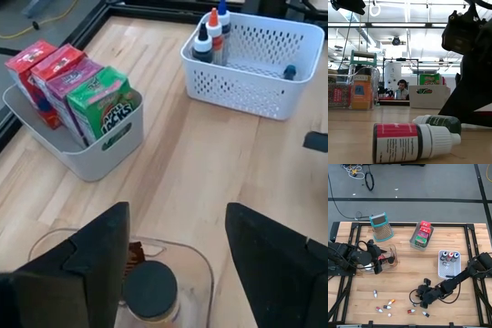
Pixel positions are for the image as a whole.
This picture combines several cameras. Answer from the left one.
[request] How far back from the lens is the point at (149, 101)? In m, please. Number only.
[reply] 0.534
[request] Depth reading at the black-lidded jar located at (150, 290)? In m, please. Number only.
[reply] 0.238
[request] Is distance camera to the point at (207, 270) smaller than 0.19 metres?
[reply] no
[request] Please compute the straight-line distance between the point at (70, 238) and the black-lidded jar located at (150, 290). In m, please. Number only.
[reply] 0.184
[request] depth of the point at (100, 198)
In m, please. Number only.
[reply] 0.423
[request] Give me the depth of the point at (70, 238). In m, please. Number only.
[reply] 0.075
